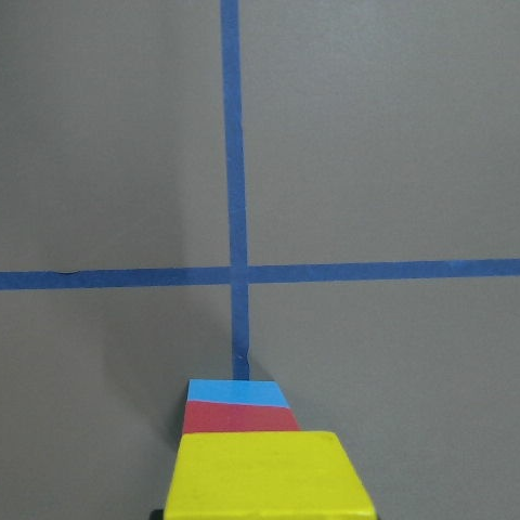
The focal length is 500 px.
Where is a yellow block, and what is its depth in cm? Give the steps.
Position in the image: (274, 476)
Edges: (173, 475), (356, 475)
Apparent size = 356 - 173 = 183 px
Real size: about 5.2 cm
Depth = focal length * real size / apparent size = 500 * 5.2 / 183 = 14.2 cm
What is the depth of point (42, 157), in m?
0.279
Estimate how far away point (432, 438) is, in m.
0.296
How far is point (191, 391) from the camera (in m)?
0.266
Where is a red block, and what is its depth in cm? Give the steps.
Position in the image: (204, 417)
Edges: (184, 417), (294, 417)
Apparent size = 294 - 184 = 110 px
Real size: about 5.1 cm
Depth = focal length * real size / apparent size = 500 * 5.1 / 110 = 23.2 cm
